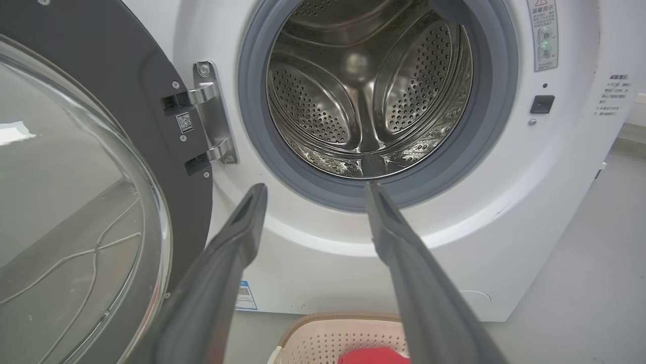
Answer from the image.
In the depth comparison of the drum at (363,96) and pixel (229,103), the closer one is pixel (229,103).
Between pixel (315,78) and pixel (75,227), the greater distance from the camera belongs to pixel (315,78).
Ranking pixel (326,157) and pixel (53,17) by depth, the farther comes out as pixel (326,157).
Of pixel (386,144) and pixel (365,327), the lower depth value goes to pixel (365,327).
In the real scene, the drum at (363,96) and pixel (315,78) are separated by fourteen centimetres, point to point.
